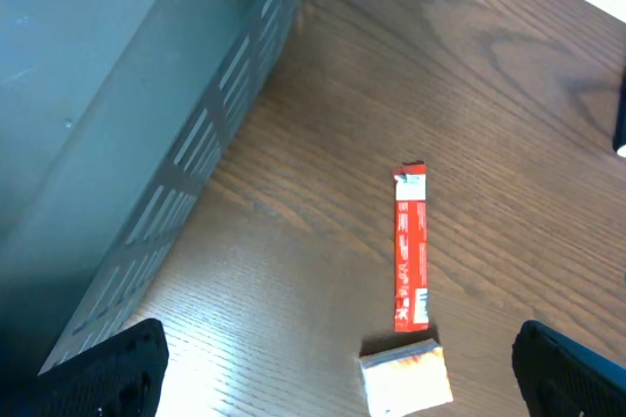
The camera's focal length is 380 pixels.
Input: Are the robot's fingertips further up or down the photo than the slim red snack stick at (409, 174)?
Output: down
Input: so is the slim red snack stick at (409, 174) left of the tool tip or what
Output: no
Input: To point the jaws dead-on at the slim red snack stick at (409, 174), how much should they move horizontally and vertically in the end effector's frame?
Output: right 7.0 centimeters, down 5.7 centimeters
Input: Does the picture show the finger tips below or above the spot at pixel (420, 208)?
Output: below
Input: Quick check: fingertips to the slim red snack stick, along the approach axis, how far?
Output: 26.8 centimeters
